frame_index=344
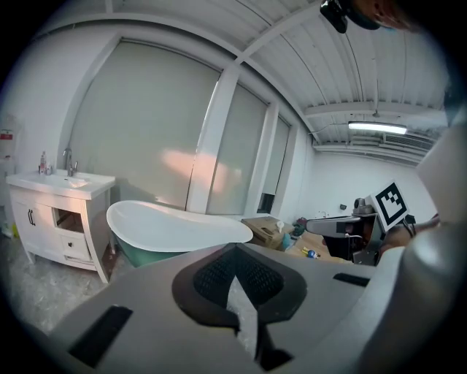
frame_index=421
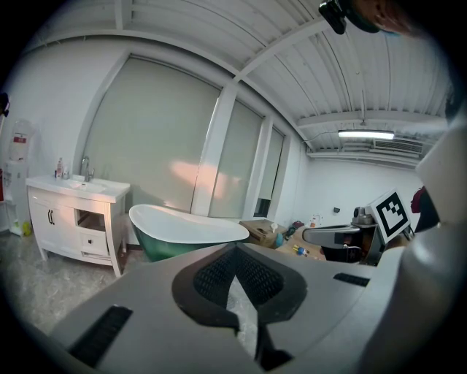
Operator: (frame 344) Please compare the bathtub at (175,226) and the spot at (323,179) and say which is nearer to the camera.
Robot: The bathtub at (175,226).
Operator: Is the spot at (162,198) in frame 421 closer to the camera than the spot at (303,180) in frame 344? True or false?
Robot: True.
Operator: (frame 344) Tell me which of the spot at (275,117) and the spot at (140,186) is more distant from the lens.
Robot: The spot at (275,117).
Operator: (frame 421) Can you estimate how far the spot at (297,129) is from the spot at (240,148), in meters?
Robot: About 1.65 meters.
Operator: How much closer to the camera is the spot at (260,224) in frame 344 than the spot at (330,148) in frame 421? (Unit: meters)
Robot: 1.42 meters.
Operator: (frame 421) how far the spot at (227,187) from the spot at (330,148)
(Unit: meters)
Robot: About 3.54 meters.
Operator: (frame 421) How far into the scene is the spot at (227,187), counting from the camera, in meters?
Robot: About 1.84 meters.
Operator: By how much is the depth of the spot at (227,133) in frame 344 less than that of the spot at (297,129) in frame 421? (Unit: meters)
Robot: 0.79 meters.
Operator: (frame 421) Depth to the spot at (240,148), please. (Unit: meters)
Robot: About 1.86 meters.
